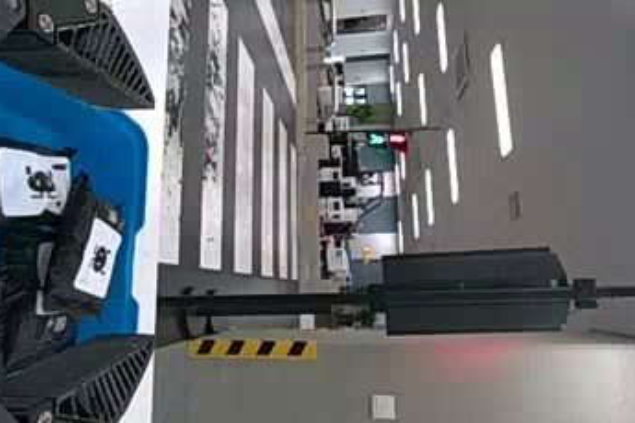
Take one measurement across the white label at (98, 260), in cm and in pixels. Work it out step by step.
Actual span ≈ 6.6 cm
Edge pixels: (88, 293), (109, 227)
Apparent span = √((109 - 88)² + (293 - 227)²) = 69 px
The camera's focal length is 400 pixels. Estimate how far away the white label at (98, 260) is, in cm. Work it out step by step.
Distance from the camera = focal length · actual span / apparent span = 400 · 6.6 / 69 = 38.3 cm
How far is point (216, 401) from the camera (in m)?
2.365
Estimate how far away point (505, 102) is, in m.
4.314
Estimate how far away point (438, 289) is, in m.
1.590
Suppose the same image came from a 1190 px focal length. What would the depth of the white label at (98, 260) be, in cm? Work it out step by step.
Distance from the camera = focal length · actual span / apparent span = 1190 · 6.6 / 69 = 113.8 cm
